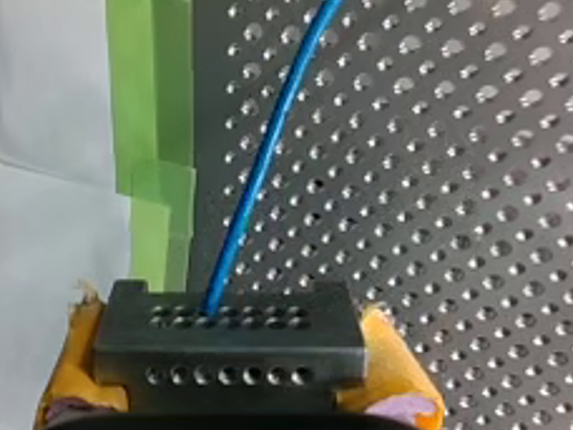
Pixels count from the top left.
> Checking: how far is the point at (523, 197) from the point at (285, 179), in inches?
~4.9 inches.
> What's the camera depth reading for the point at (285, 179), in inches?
~16.9 inches.
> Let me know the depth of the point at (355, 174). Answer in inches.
~16.3 inches.
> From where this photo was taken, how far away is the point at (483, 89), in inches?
~15.1 inches.
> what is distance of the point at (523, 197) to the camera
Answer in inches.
~15.6 inches.
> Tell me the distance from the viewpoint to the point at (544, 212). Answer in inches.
~15.6 inches.
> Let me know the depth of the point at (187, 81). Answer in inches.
~16.4 inches.
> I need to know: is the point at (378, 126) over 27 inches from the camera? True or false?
False.
